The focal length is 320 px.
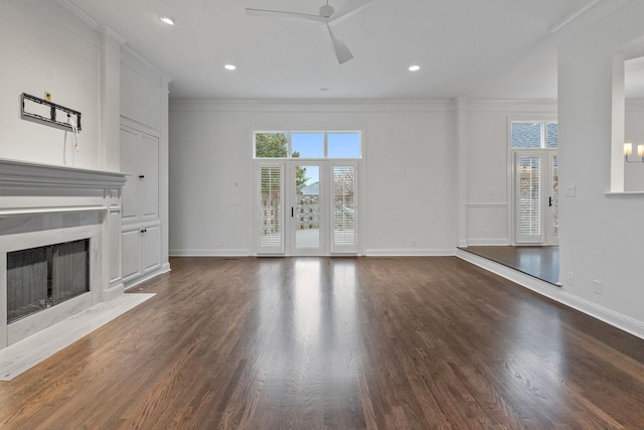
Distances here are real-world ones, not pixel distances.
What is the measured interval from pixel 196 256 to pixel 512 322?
5677mm

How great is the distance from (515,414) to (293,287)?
9.63ft

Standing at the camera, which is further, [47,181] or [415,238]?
[415,238]

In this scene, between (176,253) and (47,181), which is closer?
(47,181)

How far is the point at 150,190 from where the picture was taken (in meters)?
4.85

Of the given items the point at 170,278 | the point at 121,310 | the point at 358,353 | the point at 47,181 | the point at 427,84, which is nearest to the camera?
the point at 358,353

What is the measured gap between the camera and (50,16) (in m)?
3.10

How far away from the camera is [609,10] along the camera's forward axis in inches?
120

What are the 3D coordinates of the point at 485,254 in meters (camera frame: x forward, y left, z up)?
(5.67, -2.87, -0.69)

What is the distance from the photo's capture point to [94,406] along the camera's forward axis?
1.78 metres

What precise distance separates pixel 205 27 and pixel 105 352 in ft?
11.4

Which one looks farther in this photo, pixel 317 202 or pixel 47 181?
pixel 317 202

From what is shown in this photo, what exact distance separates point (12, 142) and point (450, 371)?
3.86 m

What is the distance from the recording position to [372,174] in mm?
6660

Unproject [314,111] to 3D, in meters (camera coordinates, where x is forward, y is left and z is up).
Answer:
(6.66, 0.16, 2.14)

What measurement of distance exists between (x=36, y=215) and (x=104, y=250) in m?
0.97

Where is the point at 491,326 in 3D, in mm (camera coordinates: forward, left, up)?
(2896, -1521, -1002)

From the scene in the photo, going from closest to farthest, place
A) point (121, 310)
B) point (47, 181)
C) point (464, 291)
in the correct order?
point (47, 181) < point (121, 310) < point (464, 291)

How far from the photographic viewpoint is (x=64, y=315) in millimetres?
3121

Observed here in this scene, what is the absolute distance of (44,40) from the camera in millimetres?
3035

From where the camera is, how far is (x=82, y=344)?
8.46ft

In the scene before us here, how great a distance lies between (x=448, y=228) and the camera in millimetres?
6711

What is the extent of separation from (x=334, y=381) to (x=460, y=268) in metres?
4.11
